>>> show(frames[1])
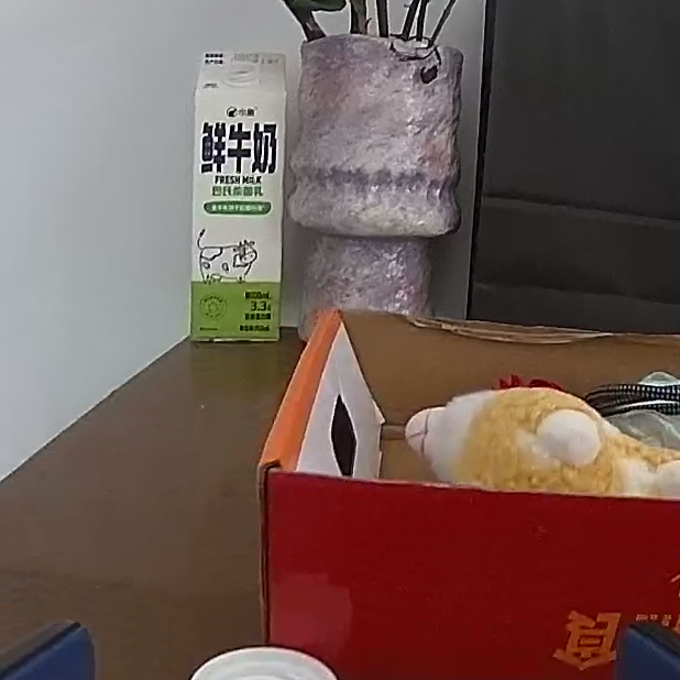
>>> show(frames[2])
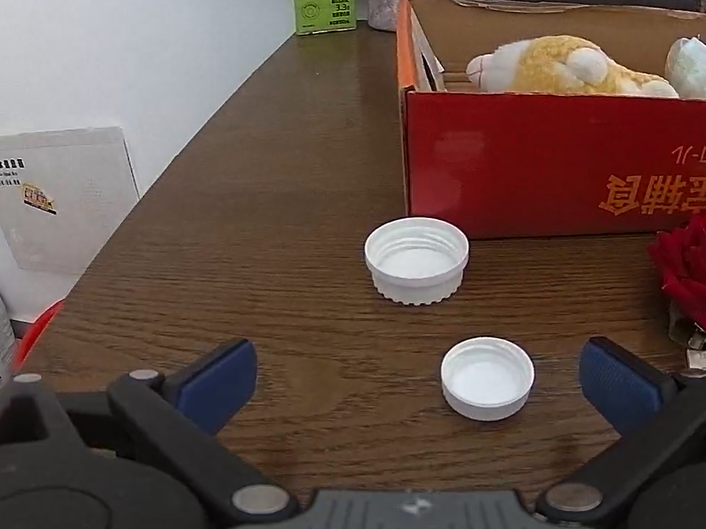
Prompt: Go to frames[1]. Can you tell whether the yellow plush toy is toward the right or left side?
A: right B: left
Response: A

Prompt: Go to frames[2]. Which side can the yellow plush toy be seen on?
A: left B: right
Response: B

